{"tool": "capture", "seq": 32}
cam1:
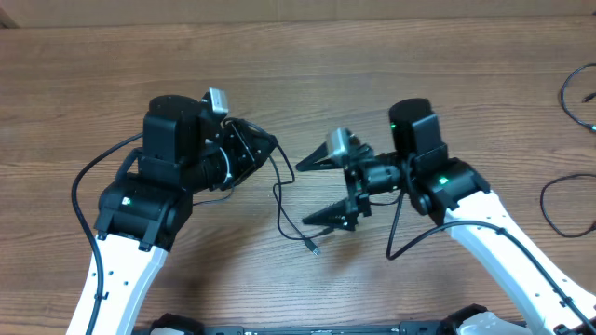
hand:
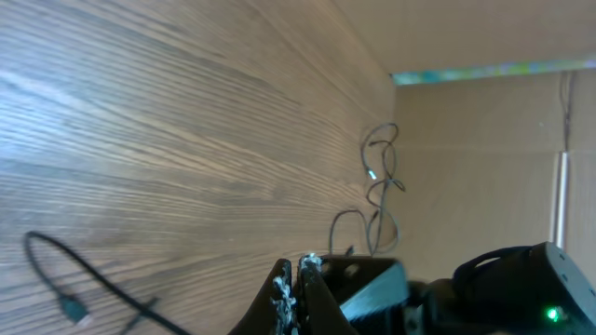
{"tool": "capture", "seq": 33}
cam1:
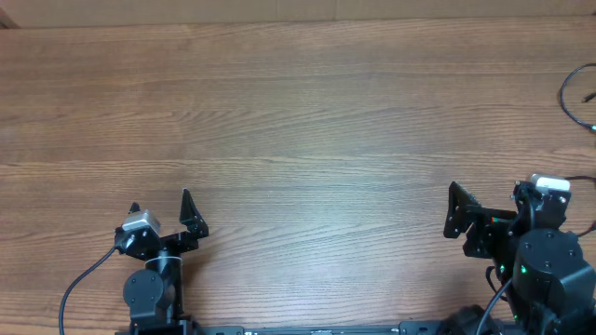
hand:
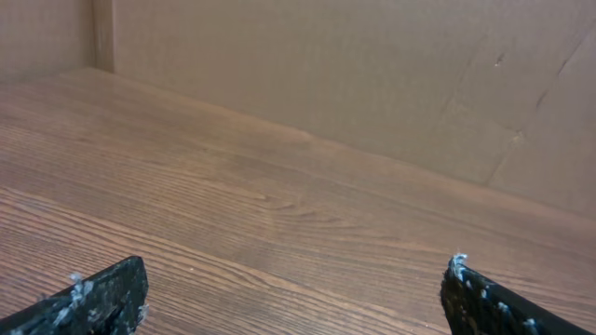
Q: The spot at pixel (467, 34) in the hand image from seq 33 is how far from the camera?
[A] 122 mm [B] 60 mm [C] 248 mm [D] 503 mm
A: [D]
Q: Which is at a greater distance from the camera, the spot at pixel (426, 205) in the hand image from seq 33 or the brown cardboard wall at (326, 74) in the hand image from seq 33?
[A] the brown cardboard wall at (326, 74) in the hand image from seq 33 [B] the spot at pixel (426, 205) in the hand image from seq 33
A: [A]
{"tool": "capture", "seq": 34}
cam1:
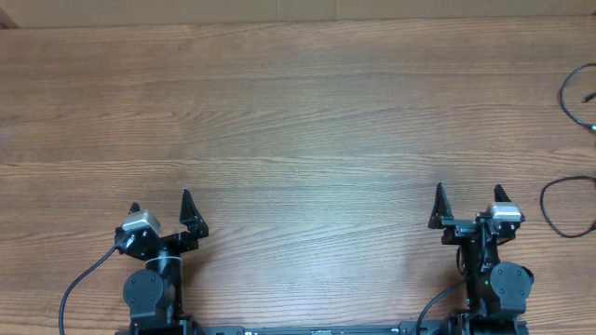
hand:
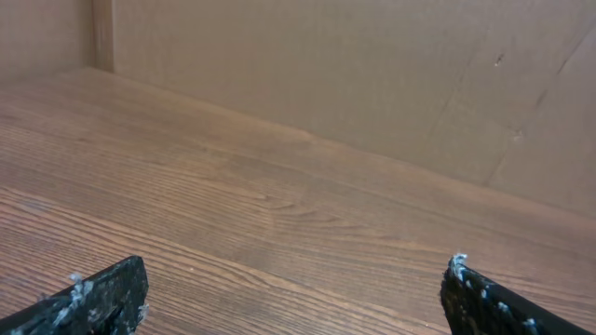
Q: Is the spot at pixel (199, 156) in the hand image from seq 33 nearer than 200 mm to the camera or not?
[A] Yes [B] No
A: [B]
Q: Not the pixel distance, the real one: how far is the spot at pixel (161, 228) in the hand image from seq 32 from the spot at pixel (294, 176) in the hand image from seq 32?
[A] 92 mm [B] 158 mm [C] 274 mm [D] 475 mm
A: [C]
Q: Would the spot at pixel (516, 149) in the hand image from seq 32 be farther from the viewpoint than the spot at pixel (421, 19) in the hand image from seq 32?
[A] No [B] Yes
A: [B]
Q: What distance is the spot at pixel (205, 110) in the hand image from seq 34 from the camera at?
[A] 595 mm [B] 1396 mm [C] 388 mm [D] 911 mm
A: [A]
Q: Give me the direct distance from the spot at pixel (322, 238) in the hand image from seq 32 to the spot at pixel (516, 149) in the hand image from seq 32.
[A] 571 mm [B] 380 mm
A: [A]
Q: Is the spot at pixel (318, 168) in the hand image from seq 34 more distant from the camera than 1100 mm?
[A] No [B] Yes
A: [A]
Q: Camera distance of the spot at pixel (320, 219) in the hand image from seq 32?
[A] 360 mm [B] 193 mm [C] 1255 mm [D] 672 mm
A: [D]
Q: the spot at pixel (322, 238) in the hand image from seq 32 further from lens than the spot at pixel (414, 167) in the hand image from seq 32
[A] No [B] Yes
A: [A]
